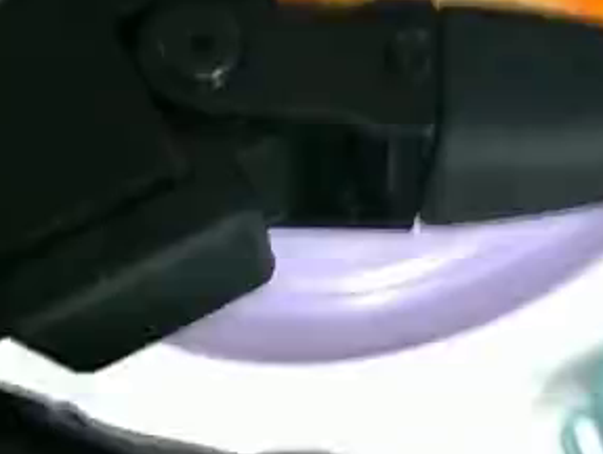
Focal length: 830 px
Q1. Estimate the camera's range to the plate at 389,274. (Unit: centimetres)
A1. The plate at 389,274 appears at a camera distance of 28.2 cm.

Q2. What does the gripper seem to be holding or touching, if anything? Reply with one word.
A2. Unclear

Q3. Which has more distance from the camera: the point at 465,425 or the point at 301,244?
A3. Between the point at 301,244 and the point at 465,425, the one lying at greater depth is the point at 465,425.

Q4. Looking at this photo, what's the depth of the point at 202,400? (Unit: centimetres)
A4. The point at 202,400 appears at a camera distance of 34.4 cm.

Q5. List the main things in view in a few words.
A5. Black gripper, curved purple item, white surface, blurry teal thing

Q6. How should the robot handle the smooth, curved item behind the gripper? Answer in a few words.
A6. Grip the rim gently

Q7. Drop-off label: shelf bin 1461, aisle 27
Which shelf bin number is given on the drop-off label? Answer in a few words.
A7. Shelf bin 1461

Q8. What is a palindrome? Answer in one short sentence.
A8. A palindrome is a word or phrase that reads the same forwards and backwards.

